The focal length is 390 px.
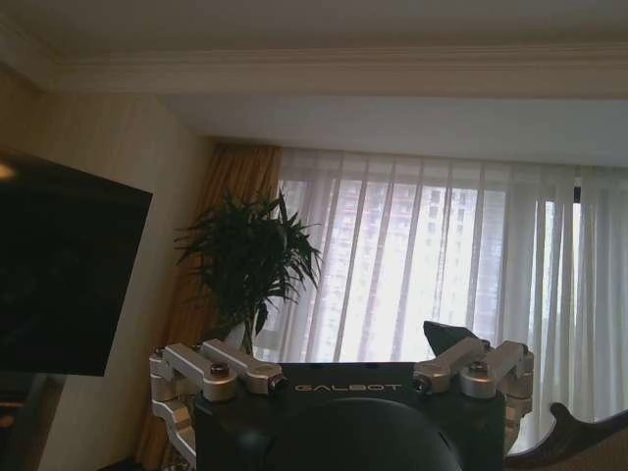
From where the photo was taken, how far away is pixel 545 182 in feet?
7.93

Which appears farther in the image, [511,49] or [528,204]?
[528,204]

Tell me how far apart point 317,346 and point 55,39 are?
2372mm

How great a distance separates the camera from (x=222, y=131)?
2578 mm

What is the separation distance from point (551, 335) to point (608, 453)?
0.78m

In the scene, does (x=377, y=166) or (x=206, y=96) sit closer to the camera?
(x=206, y=96)

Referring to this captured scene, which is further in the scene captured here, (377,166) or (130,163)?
(377,166)

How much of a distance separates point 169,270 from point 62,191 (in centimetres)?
91.1

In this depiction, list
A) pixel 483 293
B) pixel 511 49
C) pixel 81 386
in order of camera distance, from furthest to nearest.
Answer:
pixel 483 293
pixel 81 386
pixel 511 49

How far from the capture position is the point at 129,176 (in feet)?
7.05

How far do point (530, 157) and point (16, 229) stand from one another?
266.0 cm

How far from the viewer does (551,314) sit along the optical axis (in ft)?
7.31

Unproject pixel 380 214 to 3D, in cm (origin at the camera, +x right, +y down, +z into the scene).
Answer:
(43.2, -16.8, 259.9)

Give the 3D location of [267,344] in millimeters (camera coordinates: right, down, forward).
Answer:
(-323, 705, 2581)

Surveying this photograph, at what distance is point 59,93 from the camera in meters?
2.34

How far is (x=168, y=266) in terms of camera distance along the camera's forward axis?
2.53 m

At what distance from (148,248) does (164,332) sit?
1.987ft

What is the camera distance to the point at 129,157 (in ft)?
7.05

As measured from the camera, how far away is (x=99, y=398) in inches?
83.02

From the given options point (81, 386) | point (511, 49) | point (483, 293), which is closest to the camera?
point (511, 49)

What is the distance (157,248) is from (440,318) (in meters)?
1.79

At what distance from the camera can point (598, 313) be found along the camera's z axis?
7.180 feet

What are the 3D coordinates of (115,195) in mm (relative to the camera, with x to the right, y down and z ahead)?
(-986, -215, 1891)
